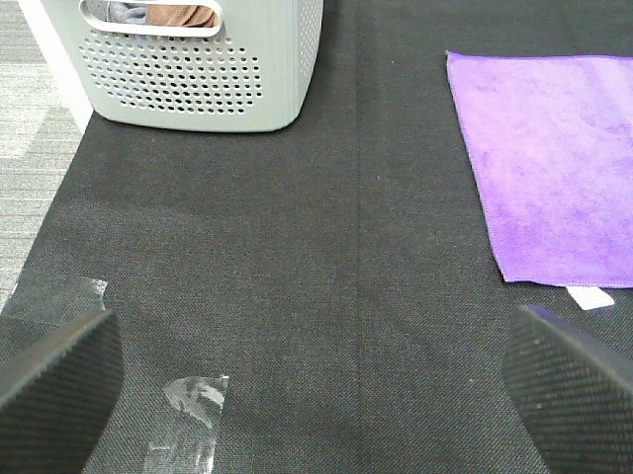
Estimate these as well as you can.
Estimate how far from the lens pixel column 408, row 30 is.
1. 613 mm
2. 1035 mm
1
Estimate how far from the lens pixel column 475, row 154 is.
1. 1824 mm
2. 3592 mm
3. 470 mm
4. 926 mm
3
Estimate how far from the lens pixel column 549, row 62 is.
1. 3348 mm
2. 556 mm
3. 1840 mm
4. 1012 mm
2
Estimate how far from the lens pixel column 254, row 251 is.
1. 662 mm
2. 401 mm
2
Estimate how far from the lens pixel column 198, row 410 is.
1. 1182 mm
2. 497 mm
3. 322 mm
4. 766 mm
3
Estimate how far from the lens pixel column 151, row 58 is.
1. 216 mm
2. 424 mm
2
